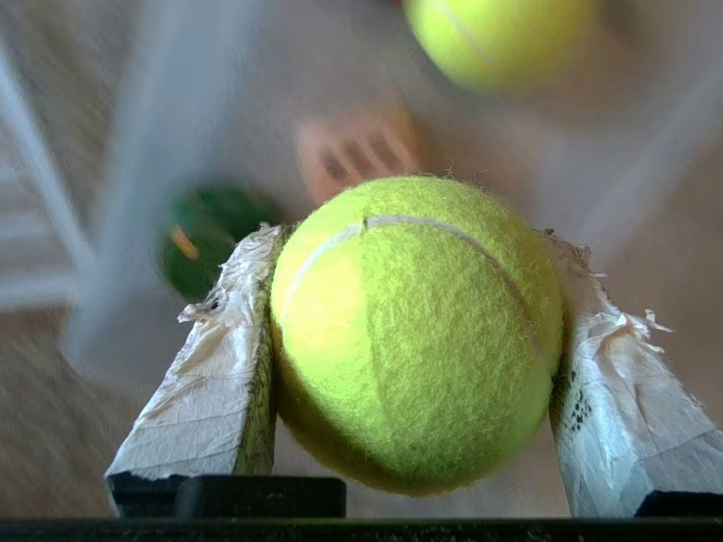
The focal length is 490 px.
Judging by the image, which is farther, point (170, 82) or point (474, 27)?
point (170, 82)

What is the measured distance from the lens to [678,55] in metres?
0.22

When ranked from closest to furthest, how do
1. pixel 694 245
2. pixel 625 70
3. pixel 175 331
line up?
pixel 625 70 < pixel 694 245 < pixel 175 331

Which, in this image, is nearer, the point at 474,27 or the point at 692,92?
the point at 474,27

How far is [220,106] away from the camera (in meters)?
0.25

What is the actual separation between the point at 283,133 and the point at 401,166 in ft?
0.25

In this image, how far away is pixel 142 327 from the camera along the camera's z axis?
0.32 metres

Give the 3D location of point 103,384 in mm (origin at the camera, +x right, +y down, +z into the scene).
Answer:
(-180, 80, 339)

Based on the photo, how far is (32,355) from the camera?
333 mm

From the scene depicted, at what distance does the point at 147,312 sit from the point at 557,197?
254 millimetres

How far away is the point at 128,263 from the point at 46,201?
0.184 feet

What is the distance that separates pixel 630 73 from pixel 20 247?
1.145ft

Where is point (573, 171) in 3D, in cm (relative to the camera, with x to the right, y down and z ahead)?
(10.8, -5.1, 24.7)

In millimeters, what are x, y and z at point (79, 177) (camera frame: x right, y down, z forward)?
(-158, -53, 273)

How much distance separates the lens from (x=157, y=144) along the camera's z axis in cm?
26.3

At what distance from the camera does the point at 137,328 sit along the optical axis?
31.6cm

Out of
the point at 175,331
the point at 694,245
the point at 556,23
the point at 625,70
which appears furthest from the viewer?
the point at 175,331

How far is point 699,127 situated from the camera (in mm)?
235

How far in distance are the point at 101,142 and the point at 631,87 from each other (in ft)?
0.89

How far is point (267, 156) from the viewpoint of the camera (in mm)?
258

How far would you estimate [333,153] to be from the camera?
21.8cm

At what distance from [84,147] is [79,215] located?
41mm

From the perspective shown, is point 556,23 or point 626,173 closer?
point 556,23
